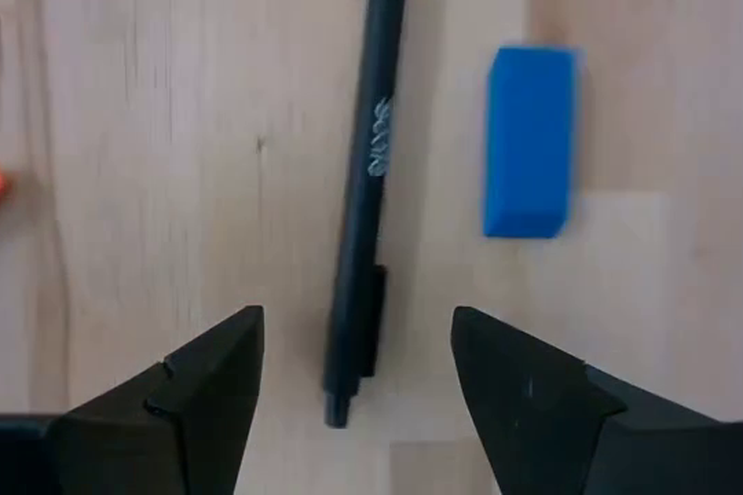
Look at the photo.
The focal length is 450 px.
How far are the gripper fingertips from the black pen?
9 millimetres.
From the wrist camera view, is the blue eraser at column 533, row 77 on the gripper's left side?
No.
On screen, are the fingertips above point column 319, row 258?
No.
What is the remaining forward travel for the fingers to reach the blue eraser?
32 millimetres.
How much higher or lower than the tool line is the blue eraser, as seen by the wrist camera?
Up 59 millimetres.
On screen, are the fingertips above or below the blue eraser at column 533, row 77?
Below.
